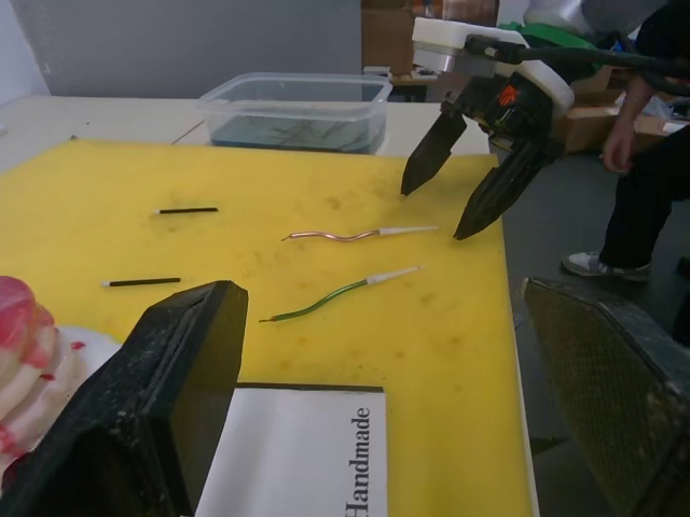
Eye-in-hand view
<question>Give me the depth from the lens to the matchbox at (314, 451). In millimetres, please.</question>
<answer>172 millimetres</answer>
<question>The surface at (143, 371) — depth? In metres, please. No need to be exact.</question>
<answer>0.06 metres</answer>
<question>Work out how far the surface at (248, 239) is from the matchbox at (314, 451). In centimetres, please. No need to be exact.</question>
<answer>18 centimetres</answer>
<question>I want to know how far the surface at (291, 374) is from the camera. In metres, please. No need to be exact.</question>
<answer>0.22 metres</answer>
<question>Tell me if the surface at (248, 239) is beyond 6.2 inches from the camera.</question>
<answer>yep</answer>
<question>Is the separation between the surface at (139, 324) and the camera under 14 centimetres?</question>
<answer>yep</answer>
